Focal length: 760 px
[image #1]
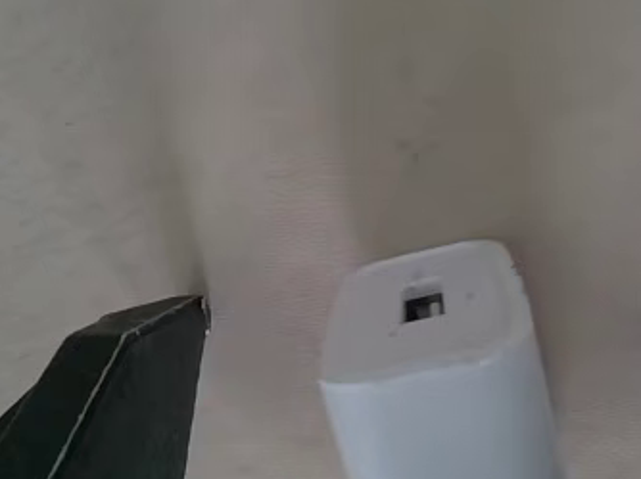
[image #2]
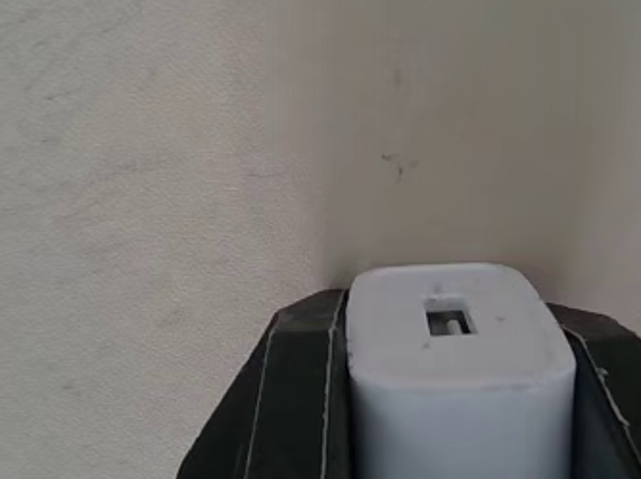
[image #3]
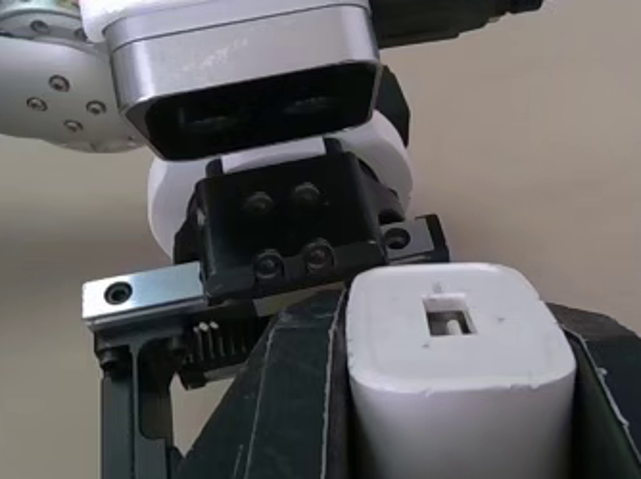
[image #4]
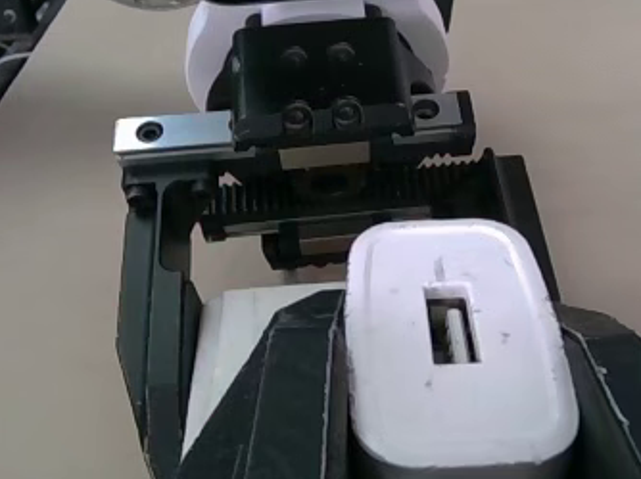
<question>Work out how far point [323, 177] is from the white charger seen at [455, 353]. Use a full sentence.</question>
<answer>The Euclidean distance from point [323, 177] to the white charger seen at [455, 353] measures 3.7 inches.</answer>
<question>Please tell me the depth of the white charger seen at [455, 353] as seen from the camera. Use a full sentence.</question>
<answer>The distance between the lens and the white charger seen at [455, 353] is 3.1 inches.</answer>
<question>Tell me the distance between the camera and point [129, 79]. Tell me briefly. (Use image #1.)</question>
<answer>The camera sees point [129, 79] at a depth of 3.9 inches.</answer>
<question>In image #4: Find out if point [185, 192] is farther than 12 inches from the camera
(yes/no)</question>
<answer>no</answer>
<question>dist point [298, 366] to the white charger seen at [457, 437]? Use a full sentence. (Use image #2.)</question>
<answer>The straight-line distance between point [298, 366] and the white charger seen at [457, 437] is 0.7 inches.</answer>
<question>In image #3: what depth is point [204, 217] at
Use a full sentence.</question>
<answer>From where the picture was taken, point [204, 217] is about 6.3 inches away.</answer>
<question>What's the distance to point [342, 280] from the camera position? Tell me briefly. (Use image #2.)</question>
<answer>The camera's distance to point [342, 280] comes out to 4.0 inches.</answer>
